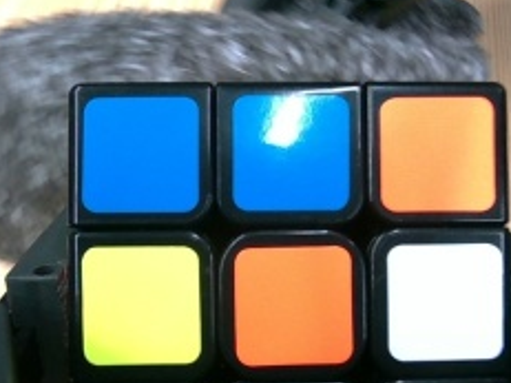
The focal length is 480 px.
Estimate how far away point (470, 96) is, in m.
0.070
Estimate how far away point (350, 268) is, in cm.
6.9
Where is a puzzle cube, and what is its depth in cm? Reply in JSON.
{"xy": [288, 293], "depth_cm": 7.0}
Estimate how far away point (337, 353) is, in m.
0.070
